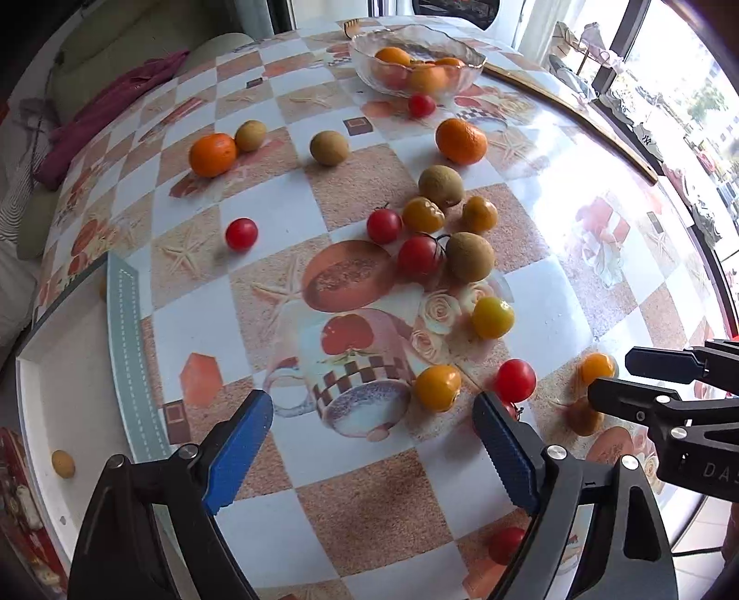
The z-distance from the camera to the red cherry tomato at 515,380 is 12.3 cm.
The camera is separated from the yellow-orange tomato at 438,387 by 12.1 cm.
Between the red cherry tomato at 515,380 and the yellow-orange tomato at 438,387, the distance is 4.0 cm.
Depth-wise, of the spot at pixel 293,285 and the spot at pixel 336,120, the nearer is the spot at pixel 293,285.
